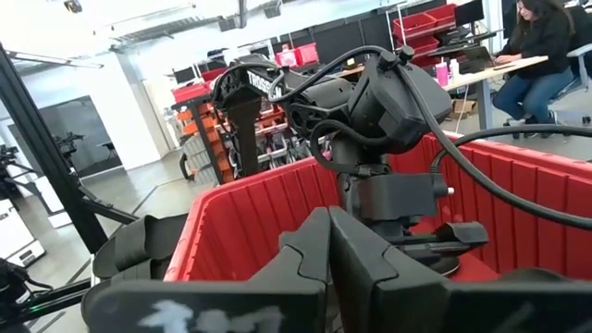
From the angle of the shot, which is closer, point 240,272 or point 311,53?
point 240,272

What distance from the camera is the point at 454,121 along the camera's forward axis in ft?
11.999

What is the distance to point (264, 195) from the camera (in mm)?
548

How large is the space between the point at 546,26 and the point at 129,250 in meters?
3.396

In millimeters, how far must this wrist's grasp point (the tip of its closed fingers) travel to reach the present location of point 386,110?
171

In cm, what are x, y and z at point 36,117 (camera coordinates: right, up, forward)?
(-51.7, 10.0, 59.0)

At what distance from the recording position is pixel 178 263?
1.064 ft

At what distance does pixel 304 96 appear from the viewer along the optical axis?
1.124 ft

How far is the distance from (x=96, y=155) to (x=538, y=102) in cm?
600.1

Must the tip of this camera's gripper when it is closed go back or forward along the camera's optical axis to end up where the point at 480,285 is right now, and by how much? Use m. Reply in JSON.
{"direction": "back", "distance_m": 0.074}

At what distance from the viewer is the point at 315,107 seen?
0.322 meters

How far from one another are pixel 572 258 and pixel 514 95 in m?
3.133

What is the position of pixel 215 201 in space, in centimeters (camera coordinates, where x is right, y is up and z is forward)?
(-13.9, -5.6, 51.7)

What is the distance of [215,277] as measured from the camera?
1.330ft

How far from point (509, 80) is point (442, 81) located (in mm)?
943

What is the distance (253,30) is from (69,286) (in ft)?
15.985

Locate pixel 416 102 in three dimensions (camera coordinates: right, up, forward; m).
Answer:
(0.098, 0.054, 0.245)

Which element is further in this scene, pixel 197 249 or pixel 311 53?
pixel 311 53

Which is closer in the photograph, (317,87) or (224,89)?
(317,87)

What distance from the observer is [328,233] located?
82 mm

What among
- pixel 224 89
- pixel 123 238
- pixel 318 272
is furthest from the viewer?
pixel 123 238

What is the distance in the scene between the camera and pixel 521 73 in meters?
2.689

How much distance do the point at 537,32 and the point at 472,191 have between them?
117.81 inches

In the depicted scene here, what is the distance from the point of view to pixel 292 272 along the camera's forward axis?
0.060m

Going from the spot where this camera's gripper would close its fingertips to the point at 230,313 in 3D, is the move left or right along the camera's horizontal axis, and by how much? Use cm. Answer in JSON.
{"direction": "left", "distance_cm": 1.8}

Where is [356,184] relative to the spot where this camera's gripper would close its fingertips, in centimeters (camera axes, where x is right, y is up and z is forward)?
(4.6, 0.3, 17.7)

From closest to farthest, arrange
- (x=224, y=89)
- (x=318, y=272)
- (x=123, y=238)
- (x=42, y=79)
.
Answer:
(x=318, y=272), (x=224, y=89), (x=123, y=238), (x=42, y=79)
